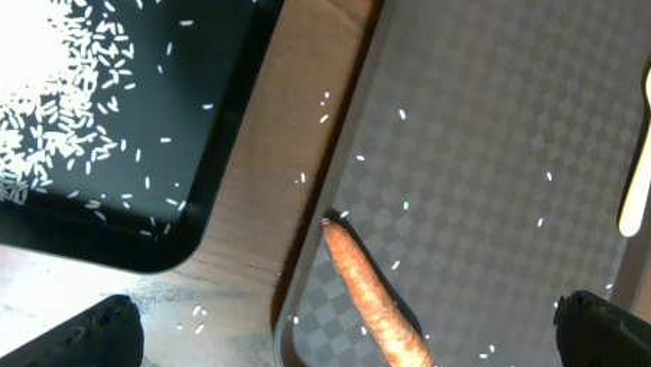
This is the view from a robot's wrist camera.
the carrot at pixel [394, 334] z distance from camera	29.9 cm
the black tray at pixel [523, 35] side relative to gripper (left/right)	right
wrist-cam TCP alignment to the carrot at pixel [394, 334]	3.2 cm to the right, then 16.4 cm down
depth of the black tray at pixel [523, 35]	34.6 cm
